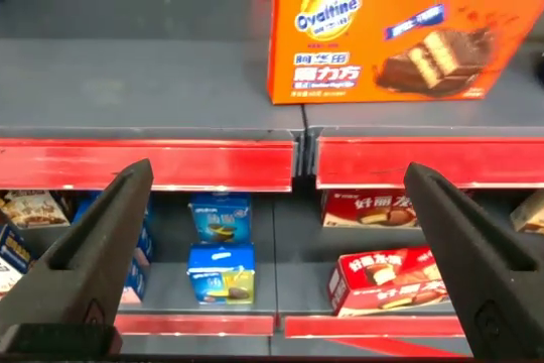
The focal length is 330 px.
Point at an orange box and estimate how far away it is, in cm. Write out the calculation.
Pixel: (361, 50)
Edge pixels: (270, 51), (514, 51)
Size in the image = 514 − 270 = 244 px
Actual size ≈ 17.6 cm
Distance from the camera = focal length × actual size / size in the image = 330 × 17.6 / 244 = 23.8 cm
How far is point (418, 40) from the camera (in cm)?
22.7
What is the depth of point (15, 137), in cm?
24.9
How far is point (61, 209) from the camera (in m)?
0.616
